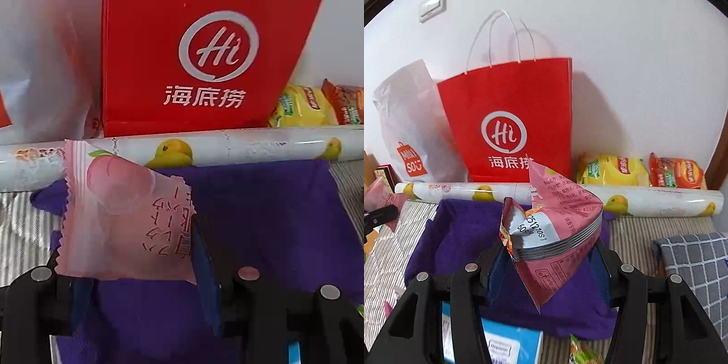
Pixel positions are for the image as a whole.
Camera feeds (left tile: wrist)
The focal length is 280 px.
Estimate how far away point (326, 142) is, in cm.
32.6
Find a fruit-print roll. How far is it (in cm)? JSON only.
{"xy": [240, 146], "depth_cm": 30.0}
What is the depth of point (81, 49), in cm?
32.1
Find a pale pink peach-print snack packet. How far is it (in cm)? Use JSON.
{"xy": [126, 221], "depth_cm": 9.8}
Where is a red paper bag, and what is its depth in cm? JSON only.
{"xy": [208, 16], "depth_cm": 22.7}
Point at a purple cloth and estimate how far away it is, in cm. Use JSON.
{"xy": [267, 221], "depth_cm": 30.1}
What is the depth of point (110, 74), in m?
0.266
